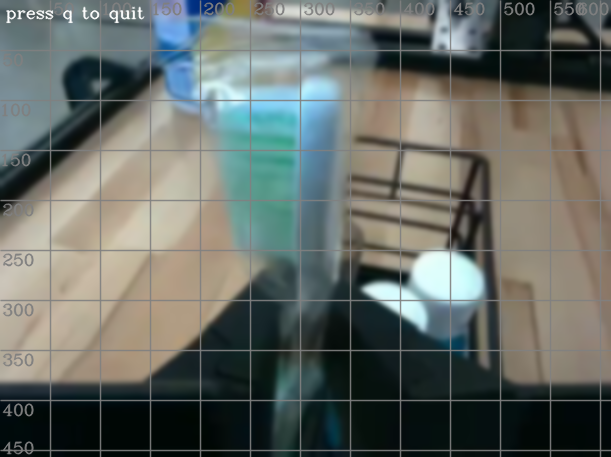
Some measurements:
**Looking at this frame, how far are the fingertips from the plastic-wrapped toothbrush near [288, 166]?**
3.8 cm

